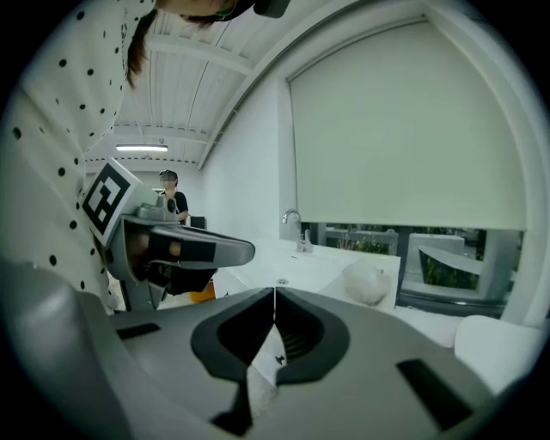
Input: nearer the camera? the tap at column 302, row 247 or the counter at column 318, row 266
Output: counter
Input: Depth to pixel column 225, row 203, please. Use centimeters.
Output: 196
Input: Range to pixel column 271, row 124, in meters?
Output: 1.04
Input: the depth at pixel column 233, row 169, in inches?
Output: 67
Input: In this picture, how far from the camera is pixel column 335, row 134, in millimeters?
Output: 774
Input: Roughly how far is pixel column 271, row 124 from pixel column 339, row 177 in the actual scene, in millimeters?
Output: 800
